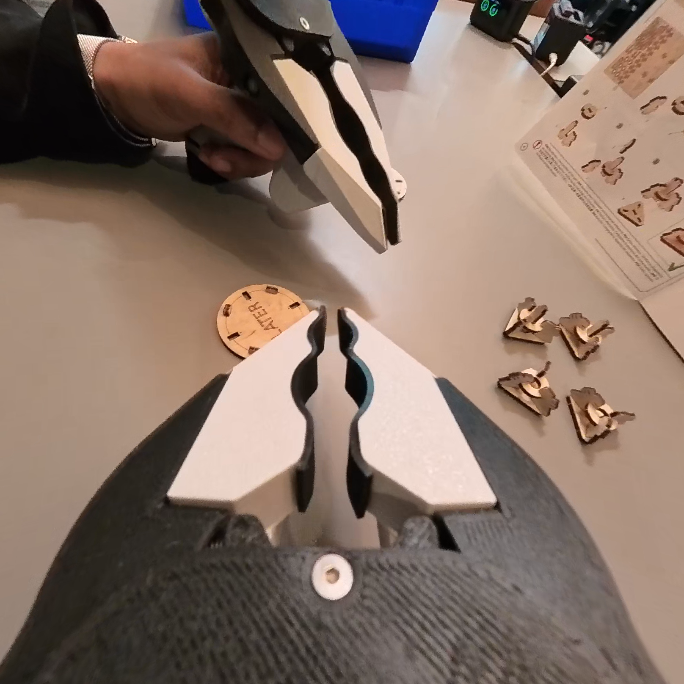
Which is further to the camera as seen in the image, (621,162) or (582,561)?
(621,162)

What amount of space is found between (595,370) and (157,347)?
10.56 inches

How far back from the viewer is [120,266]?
0.644ft

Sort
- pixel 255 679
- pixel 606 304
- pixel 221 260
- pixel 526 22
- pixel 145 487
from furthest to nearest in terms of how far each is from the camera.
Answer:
pixel 526 22
pixel 606 304
pixel 221 260
pixel 145 487
pixel 255 679

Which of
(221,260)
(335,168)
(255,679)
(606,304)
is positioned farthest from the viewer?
(606,304)

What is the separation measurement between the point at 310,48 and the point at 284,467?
0.208 metres

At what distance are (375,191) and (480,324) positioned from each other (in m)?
0.110

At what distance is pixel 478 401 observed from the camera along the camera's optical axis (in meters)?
0.199

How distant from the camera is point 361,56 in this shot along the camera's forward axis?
0.413 meters

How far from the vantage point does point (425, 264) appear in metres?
0.248

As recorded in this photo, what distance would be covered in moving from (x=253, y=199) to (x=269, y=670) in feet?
0.847

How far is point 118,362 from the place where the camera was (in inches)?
6.62

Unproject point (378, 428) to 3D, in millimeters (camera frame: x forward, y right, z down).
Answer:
(79, 8, 20)

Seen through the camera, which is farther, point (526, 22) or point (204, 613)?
point (526, 22)

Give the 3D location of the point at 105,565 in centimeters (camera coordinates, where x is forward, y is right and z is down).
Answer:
(5.4, -3.8, 3.6)

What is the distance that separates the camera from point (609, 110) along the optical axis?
0.903 feet

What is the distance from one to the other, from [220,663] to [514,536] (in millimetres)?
48

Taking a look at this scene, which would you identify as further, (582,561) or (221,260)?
(221,260)

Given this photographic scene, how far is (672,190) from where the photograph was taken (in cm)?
25.1

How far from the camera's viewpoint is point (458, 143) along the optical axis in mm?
349

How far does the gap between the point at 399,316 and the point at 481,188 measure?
180 millimetres

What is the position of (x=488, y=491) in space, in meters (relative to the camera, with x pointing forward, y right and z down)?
(0.067, 0.028, 0.029)

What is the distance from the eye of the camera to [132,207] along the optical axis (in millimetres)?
221
